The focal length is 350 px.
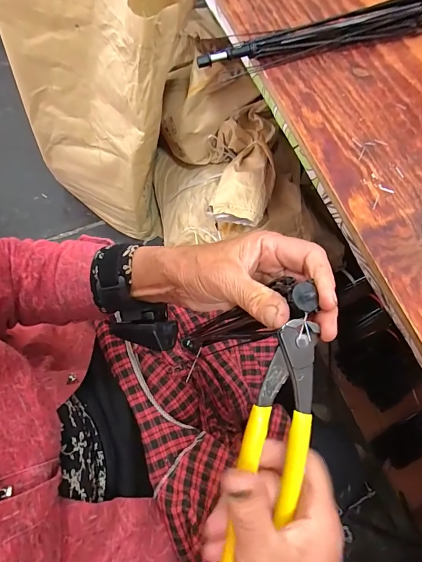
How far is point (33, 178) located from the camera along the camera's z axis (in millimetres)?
1336

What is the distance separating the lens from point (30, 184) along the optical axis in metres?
1.34

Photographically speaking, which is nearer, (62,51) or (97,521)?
(97,521)

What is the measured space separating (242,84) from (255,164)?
0.20 metres

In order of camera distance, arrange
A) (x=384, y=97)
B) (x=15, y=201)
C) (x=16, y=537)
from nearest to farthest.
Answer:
(x=16, y=537)
(x=384, y=97)
(x=15, y=201)

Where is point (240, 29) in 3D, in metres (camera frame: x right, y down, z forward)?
(0.041, -0.352, 0.492)

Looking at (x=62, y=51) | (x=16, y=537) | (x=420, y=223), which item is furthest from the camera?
(x=62, y=51)

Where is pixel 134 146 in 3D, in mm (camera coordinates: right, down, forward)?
(-172, -304, 799)

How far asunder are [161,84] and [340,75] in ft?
1.15

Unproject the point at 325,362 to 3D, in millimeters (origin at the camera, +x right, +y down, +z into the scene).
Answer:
(352, 251, 1056)

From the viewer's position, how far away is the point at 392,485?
3.151 ft

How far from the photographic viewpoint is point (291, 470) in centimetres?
22.5

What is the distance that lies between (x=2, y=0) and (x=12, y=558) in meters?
0.84

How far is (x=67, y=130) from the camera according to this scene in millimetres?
896

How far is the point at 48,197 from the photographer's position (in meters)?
1.29

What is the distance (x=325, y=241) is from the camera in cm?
105.5

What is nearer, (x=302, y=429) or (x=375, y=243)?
(x=302, y=429)

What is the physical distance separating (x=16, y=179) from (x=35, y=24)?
2.630 feet

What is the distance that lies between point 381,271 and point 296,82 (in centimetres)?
27.5

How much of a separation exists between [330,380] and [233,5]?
94.3cm

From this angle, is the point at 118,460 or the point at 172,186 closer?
the point at 118,460

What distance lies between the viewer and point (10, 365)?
0.28 meters

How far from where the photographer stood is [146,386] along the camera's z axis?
46.0 cm
